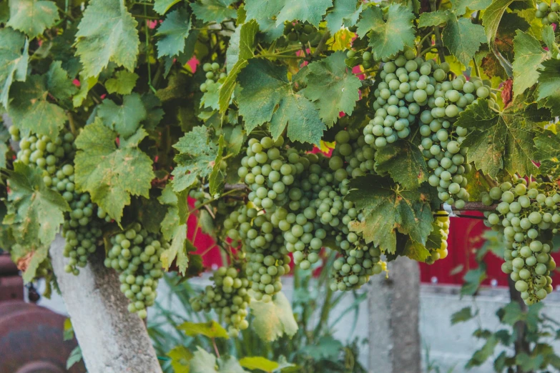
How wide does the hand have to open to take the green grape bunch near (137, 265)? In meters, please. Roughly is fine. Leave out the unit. 0.1
